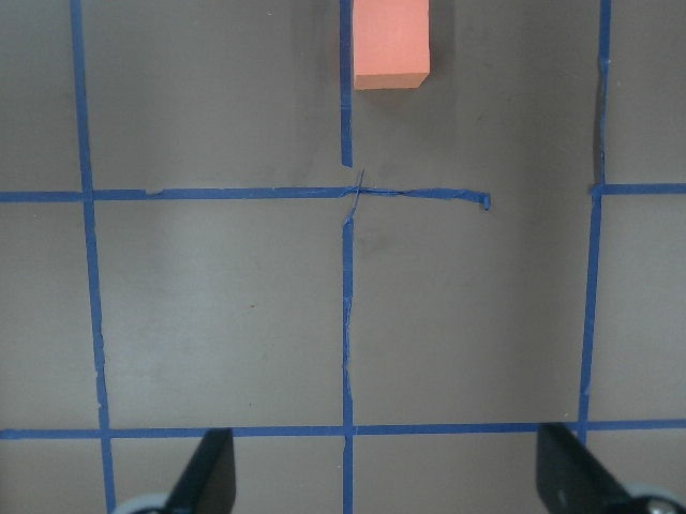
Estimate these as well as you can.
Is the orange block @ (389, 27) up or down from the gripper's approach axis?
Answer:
up
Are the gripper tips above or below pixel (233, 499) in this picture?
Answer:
above
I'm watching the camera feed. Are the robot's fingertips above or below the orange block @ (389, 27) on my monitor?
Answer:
below
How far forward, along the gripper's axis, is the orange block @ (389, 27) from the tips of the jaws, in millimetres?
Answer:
261
